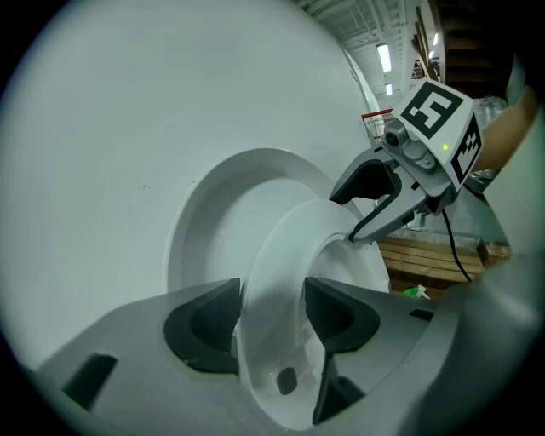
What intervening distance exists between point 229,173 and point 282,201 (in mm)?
89

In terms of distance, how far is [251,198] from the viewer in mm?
161

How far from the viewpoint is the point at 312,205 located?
12.8 cm

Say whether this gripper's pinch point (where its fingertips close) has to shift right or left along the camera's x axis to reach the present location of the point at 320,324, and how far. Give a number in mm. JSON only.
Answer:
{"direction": "right", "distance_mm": 23}

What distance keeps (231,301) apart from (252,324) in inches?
1.20

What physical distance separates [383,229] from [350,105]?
950mm

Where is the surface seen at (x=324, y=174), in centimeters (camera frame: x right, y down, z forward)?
(8.9, -7.0, 20.9)

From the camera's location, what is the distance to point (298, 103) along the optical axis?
276mm

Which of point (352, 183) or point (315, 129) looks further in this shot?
point (315, 129)

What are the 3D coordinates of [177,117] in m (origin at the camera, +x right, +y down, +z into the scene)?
(-0.124, -0.128, 0.120)

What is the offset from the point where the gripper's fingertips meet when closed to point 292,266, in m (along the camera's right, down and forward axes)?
(0.009, -0.006, 0.002)

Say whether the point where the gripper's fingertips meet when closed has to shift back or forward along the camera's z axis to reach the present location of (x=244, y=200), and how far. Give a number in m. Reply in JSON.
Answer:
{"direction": "forward", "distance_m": 0.045}

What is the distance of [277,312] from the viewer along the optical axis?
87mm

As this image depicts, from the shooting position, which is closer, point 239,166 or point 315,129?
point 239,166

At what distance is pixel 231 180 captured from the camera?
13.5cm

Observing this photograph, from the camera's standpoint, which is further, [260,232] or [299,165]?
[299,165]

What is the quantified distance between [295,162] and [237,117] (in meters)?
0.118

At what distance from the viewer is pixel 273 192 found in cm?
18.3

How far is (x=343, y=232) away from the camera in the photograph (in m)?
0.150

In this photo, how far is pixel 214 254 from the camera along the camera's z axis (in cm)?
12.5

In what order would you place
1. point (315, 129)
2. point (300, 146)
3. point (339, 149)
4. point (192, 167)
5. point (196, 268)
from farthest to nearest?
1. point (339, 149)
2. point (315, 129)
3. point (300, 146)
4. point (192, 167)
5. point (196, 268)

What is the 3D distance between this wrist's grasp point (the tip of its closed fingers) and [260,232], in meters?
0.066

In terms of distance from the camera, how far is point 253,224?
158 mm

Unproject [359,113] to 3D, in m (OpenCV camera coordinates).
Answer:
(0.683, -0.807, 0.749)

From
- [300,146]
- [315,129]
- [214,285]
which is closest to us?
[214,285]

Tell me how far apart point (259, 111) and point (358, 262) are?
0.307 meters

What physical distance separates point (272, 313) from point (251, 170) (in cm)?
14.9
